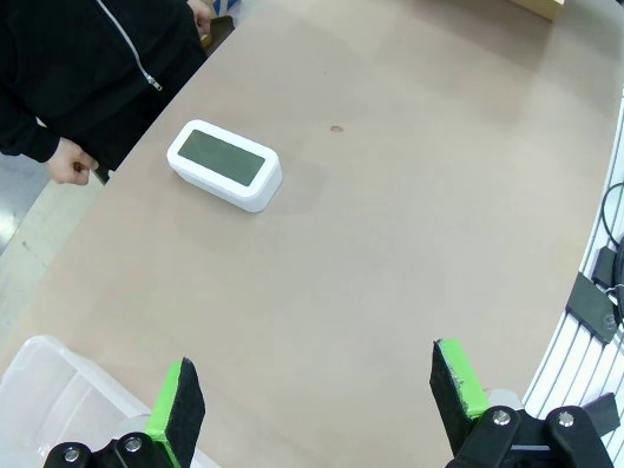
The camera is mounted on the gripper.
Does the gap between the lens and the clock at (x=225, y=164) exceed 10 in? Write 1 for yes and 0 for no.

1

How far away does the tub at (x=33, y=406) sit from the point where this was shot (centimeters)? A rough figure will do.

41 cm

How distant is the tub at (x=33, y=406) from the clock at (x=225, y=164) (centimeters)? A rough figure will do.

38 cm

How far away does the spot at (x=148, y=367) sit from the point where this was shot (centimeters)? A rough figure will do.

46 cm

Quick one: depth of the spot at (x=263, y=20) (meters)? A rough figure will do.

0.62 m

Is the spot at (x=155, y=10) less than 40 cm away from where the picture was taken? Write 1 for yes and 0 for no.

0

